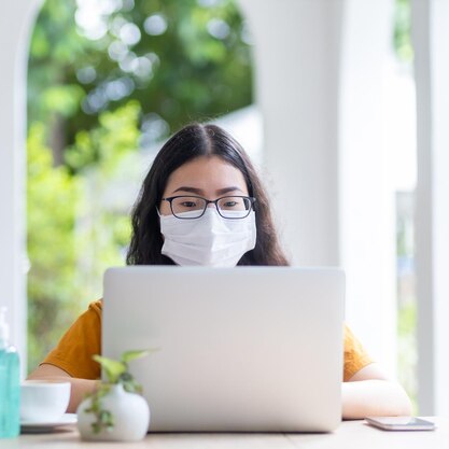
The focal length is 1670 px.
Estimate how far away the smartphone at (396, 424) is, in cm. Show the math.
Edge pixels: (368, 423), (435, 423)
True span parallel to the image plane ≈ 8.8 cm
Span in pixels = 435 − 368 = 67 px
Depth = focal length × true span / span in pixels = 1670 × 8.8 / 67 = 219.3 cm
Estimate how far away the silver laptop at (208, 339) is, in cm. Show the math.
Edge pixels: (101, 349), (344, 349)
True span parallel to the image plane ≈ 30.2 cm
Span in pixels = 344 − 101 = 243 px
Depth = focal length × true span / span in pixels = 1670 × 30.2 / 243 = 207.5 cm
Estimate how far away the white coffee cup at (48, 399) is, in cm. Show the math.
Edge pixels: (19, 400), (69, 400)
True span parallel to the image plane ≈ 6.3 cm
Span in pixels = 69 − 19 = 50 px
Depth = focal length × true span / span in pixels = 1670 × 6.3 / 50 = 210.4 cm
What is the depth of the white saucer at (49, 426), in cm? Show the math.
Edge pixels: (20, 427), (77, 421)
True span parallel to the image plane ≈ 7.4 cm
Span in pixels = √((77 − 20)² + (427 − 421)²) = 57 px
Depth = focal length × true span / span in pixels = 1670 × 7.4 / 57 = 216.8 cm
